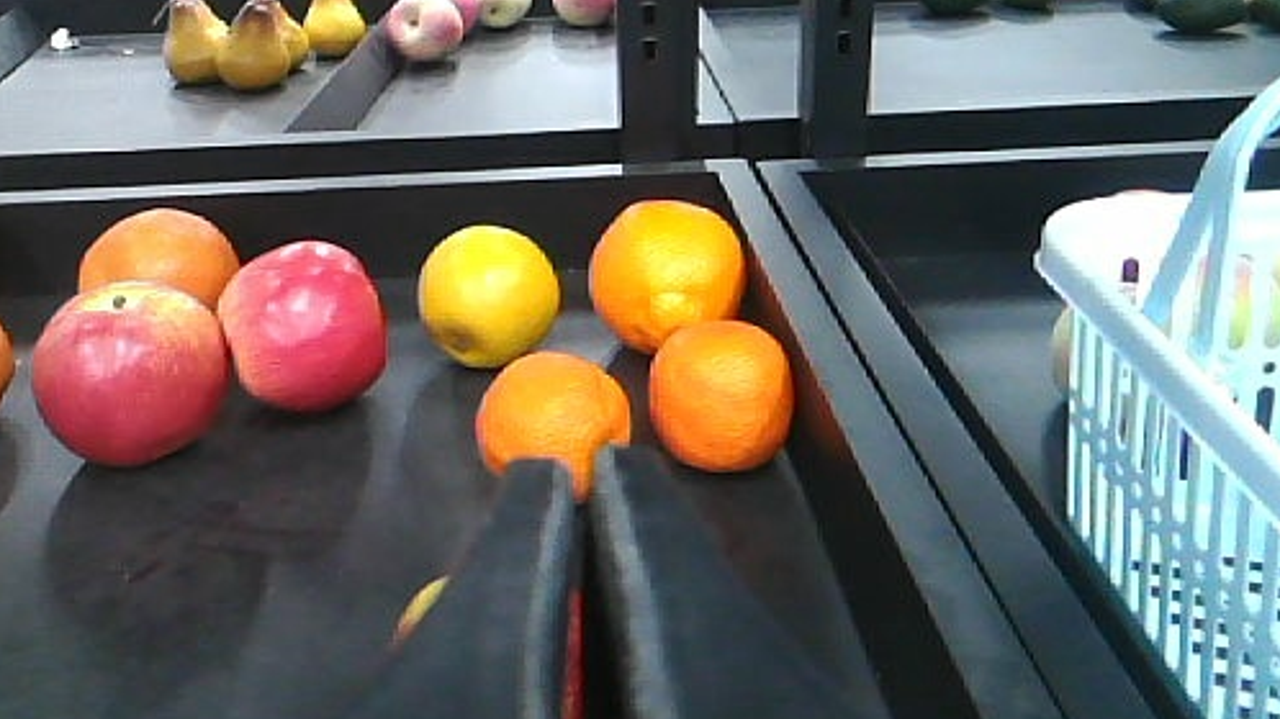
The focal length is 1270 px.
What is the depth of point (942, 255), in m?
0.892
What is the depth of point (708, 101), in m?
1.055
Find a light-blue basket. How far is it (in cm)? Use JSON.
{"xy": [1227, 432], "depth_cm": 38.2}
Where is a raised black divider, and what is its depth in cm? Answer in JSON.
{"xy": [867, 432], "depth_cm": 54.5}
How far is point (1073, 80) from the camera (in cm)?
127.4
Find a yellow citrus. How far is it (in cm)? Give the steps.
Pixel: (487, 294)
Opposite edges: (424, 326), (551, 263)
Apparent size = sqrt((551 - 424)**2 + (326 - 263)**2) = 142 px
Real size ~ 8.2 cm
Distance = focal length * real size / apparent size = 1270 * 8.2 / 142 = 73.3 cm
